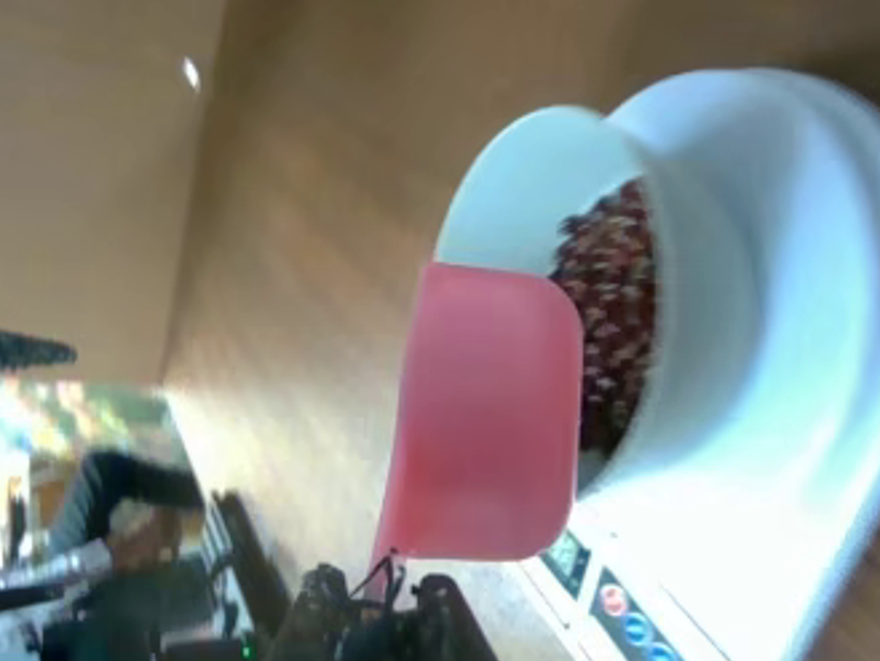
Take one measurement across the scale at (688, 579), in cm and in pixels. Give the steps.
Actual size ~ 17.9 cm
Opposite edges: (653, 87), (803, 656)
Apparent size = sqrt((803 - 653)**2 + (656 - 87)**2) = 588 px
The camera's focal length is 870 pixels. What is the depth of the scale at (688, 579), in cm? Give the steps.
Depth = focal length * actual size / apparent size = 870 * 17.9 / 588 = 26.5 cm
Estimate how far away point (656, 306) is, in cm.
26.4
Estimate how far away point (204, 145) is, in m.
1.001
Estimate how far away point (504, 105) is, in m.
0.441
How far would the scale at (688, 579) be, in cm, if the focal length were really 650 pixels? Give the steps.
Depth = focal length * actual size / apparent size = 650 * 17.9 / 588 = 19.8 cm
